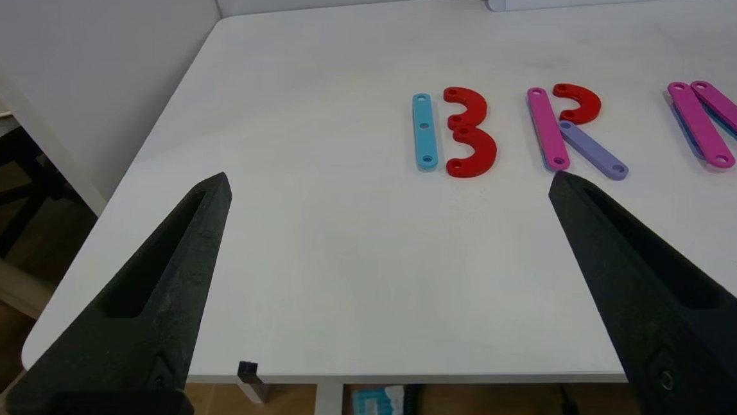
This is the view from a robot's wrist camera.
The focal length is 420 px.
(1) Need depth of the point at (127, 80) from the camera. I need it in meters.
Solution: The camera sees the point at (127, 80) at a depth of 0.493 meters.
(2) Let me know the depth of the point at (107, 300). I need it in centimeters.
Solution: Measured from the camera, the point at (107, 300) is 7.9 centimeters away.
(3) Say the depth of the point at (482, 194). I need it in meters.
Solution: Looking through the camera, the point at (482, 194) is about 0.373 meters away.
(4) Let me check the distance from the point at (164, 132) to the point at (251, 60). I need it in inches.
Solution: From the point at (164, 132) to the point at (251, 60) it is 6.8 inches.
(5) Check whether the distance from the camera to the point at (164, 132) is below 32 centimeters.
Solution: No
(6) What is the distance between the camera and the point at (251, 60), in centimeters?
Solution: Measured from the camera, the point at (251, 60) is 58.8 centimeters away.
